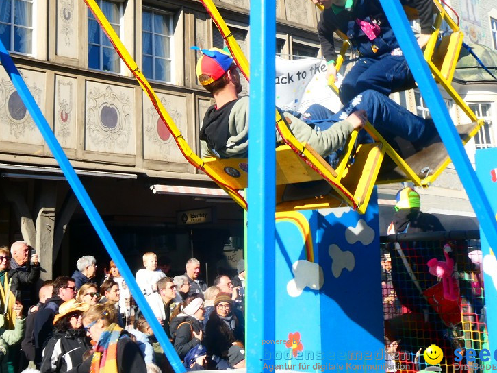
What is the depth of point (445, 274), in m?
4.414
